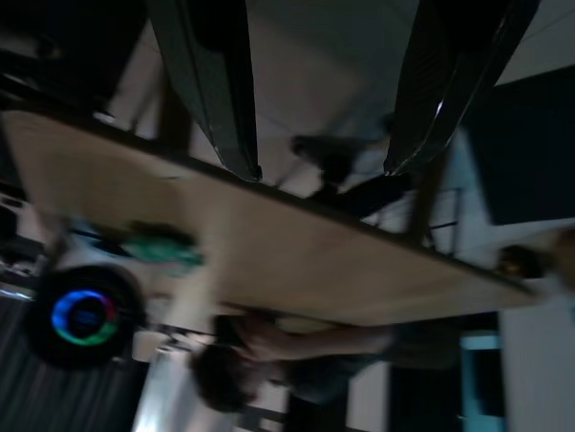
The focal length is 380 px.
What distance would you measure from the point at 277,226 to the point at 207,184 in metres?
0.088

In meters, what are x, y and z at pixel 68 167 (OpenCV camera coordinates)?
(-0.187, -0.041, 0.328)

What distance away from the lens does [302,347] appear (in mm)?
821

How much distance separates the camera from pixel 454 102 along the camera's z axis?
0.072 m

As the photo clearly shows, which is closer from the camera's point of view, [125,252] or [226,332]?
[125,252]

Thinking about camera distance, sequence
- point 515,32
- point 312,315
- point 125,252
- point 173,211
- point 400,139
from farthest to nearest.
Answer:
point 312,315 → point 125,252 → point 173,211 → point 400,139 → point 515,32

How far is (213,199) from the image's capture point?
343 mm

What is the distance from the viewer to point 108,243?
20.03 inches

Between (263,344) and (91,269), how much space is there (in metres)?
0.427

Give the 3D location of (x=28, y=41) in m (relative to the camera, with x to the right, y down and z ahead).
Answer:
(-0.726, -0.488, 1.089)

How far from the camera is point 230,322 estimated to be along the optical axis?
2.723 ft

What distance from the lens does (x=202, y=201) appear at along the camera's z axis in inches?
13.77

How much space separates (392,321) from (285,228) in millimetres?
492

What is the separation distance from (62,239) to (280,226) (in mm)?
325

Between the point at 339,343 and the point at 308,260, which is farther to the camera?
the point at 339,343

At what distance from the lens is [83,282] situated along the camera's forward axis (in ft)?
1.573

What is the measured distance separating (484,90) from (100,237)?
1.675ft

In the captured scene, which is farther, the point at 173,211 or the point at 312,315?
the point at 312,315

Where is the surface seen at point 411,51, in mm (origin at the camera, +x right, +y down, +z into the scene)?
(27, -36, 85)

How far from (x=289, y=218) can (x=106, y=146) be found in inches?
6.43

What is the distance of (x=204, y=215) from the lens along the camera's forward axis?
379 mm

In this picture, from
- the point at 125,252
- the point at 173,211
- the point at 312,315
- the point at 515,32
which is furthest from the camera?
the point at 312,315

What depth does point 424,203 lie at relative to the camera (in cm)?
61.4
